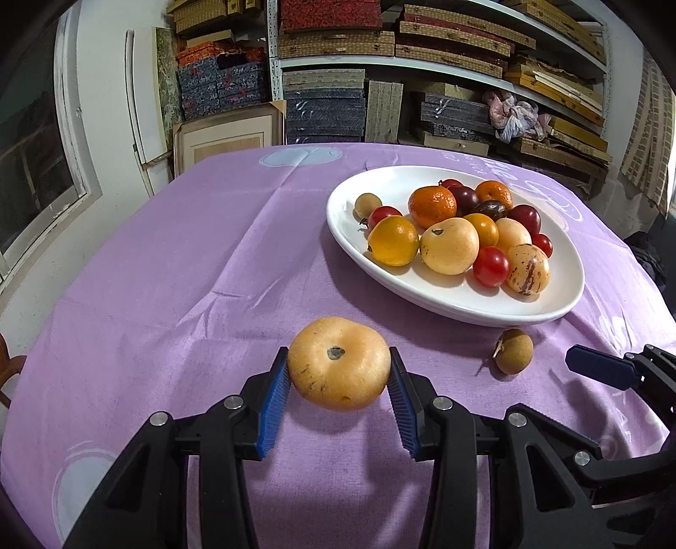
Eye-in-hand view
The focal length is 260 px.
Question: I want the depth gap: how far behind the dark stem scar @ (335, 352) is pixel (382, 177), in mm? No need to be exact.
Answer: 180 mm, approximately.

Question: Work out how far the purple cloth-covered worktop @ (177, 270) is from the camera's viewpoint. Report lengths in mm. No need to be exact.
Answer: Close to 217 mm.

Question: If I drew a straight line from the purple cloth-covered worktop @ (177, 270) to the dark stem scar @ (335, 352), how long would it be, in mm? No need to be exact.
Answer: That's roughly 196 mm.

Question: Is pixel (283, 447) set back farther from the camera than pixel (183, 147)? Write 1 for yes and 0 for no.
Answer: 0

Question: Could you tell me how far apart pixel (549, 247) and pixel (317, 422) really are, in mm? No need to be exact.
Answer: Somewhere around 252 mm.

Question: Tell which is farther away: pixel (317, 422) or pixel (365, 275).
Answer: Pixel (365, 275) is more distant.

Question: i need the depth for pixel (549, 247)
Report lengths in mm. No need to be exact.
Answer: Estimated at 190 mm.

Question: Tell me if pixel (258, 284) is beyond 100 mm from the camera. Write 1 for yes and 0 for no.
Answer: 1

